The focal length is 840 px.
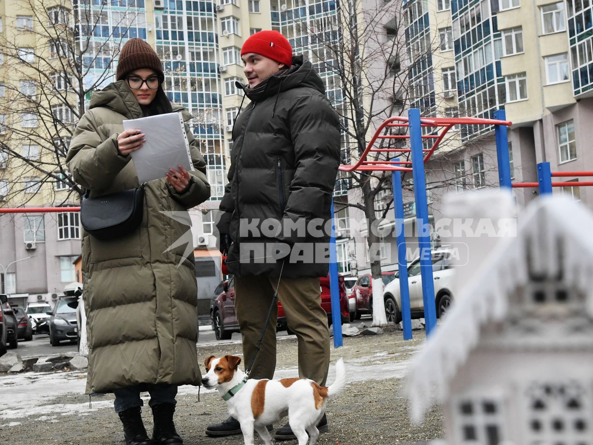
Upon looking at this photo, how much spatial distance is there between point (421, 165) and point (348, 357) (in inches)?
99.2

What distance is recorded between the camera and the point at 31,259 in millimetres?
57259

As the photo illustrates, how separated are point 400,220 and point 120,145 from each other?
8.61 metres

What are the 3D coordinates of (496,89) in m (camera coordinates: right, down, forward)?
(8.95, -5.93, 37.10)

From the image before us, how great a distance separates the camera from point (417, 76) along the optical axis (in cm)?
2248

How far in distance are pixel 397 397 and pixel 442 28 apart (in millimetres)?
38261

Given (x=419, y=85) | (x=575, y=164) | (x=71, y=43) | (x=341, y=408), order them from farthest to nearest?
(x=575, y=164) > (x=419, y=85) > (x=71, y=43) > (x=341, y=408)

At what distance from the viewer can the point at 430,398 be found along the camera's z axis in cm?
489

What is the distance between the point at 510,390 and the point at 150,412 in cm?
535

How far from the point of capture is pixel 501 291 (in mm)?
802

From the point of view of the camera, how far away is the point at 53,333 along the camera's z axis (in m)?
22.9

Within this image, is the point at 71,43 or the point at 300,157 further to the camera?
the point at 71,43

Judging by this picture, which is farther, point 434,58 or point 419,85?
point 434,58

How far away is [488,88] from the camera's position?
3759 cm

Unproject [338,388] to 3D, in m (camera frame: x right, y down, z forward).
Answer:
(0.19, 0.76, 3.80)

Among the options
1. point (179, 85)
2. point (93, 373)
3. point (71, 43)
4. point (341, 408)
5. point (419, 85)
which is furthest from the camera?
point (179, 85)

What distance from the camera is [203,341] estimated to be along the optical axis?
58.5 ft

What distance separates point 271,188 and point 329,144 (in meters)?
0.36

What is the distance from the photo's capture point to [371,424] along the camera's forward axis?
14.4ft

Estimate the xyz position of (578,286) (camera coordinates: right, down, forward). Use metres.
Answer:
(0.27, 0.06, 0.79)

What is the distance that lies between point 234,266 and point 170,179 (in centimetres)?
52

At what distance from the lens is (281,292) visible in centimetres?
411
